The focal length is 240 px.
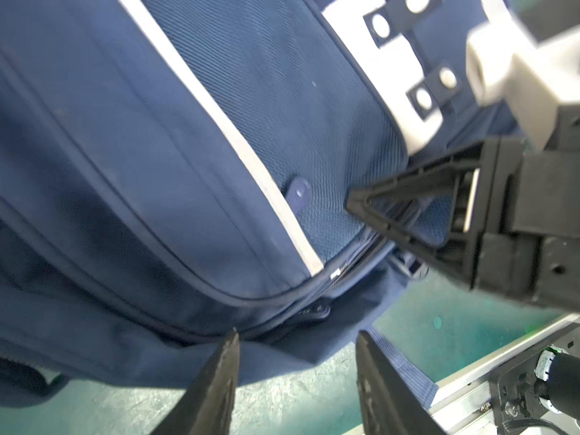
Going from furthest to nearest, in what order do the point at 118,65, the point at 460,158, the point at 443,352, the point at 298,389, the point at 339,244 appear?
the point at 443,352 → the point at 298,389 → the point at 339,244 → the point at 460,158 → the point at 118,65

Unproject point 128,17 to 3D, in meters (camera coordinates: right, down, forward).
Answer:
(-0.069, -0.080, 0.104)

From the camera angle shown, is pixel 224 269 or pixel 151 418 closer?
pixel 224 269

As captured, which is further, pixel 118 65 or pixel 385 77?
pixel 385 77

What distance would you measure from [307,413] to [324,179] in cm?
18.1

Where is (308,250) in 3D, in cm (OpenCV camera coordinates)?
(1.1, 1.8, 14.3)

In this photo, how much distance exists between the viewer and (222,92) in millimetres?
122

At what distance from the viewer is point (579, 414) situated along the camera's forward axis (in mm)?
257

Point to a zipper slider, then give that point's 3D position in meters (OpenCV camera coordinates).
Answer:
[315, 311], at (0.018, 0.060, 0.169)

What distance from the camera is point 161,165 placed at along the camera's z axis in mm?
110

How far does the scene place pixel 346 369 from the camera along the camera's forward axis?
0.706 feet

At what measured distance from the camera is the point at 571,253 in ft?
0.30

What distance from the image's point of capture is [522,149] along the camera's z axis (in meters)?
0.10

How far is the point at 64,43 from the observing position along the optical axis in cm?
9.5

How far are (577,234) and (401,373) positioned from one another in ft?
0.64

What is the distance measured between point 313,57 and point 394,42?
66 mm

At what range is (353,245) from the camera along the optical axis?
15.5 cm

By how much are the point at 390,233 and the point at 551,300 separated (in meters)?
0.07
